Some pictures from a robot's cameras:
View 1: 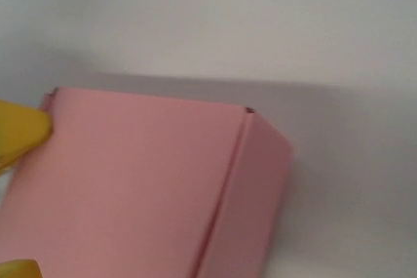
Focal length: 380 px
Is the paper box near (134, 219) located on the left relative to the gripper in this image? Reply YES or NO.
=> YES
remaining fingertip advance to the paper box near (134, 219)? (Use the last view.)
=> 5.8cm
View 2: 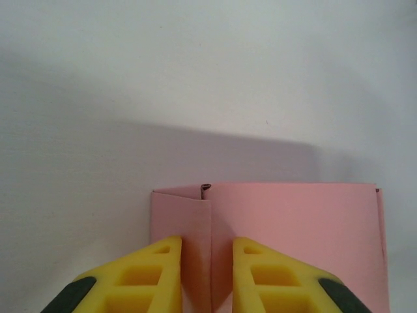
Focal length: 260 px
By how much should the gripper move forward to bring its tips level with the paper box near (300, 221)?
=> 2.8cm
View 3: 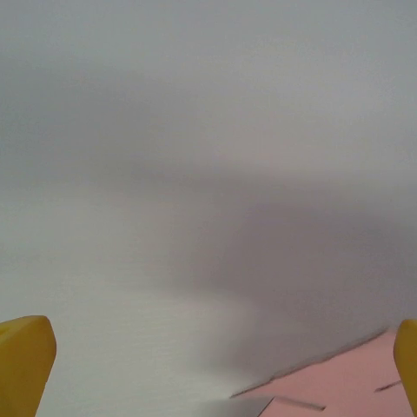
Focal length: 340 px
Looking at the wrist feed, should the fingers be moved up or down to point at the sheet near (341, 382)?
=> down
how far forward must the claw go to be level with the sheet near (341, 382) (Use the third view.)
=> 13.4cm
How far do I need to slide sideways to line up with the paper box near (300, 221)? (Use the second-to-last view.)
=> 4.2cm to the right
